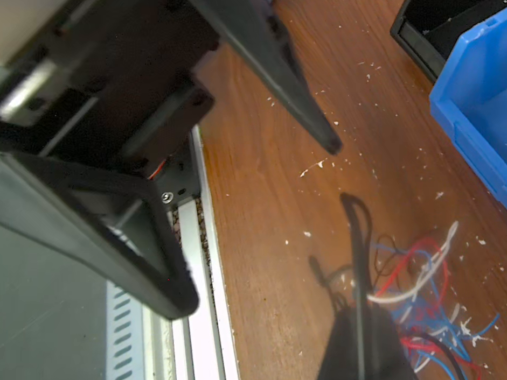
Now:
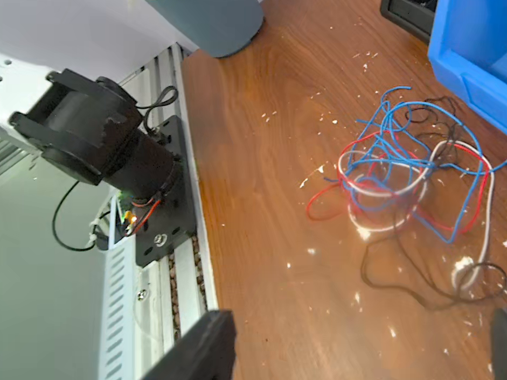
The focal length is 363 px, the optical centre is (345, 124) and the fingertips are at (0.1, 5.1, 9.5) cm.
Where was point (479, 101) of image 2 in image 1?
[463, 146]
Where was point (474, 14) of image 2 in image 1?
[474, 74]
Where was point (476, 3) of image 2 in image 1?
[477, 67]
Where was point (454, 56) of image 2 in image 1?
[451, 105]
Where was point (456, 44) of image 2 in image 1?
[454, 95]
